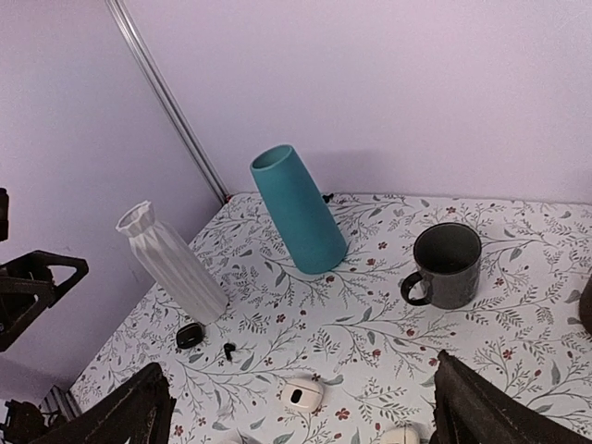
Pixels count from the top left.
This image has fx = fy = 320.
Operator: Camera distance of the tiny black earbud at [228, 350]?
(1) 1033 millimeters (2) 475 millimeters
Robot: 2
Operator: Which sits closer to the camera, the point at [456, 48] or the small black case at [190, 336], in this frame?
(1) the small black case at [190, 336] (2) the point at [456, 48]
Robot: 2
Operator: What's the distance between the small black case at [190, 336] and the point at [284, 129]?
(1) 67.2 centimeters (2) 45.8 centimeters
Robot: 2
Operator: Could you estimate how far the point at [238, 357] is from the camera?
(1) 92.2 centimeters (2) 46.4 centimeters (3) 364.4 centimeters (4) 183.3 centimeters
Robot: 2
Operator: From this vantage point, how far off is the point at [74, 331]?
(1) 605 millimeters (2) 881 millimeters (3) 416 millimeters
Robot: 1
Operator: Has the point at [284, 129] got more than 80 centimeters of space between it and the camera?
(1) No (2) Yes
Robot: 1
